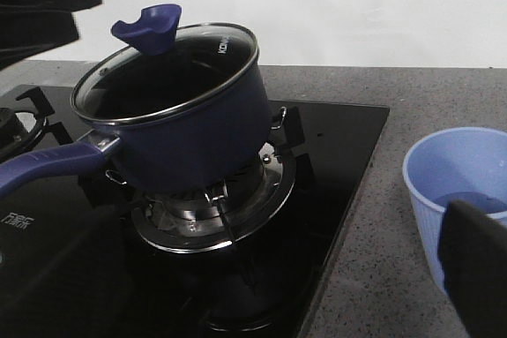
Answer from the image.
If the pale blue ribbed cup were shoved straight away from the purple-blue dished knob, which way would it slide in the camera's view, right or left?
right

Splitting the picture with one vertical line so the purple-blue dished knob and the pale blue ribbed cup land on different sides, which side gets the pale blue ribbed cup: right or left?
right

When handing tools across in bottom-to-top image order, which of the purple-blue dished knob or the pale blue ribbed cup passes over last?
the purple-blue dished knob

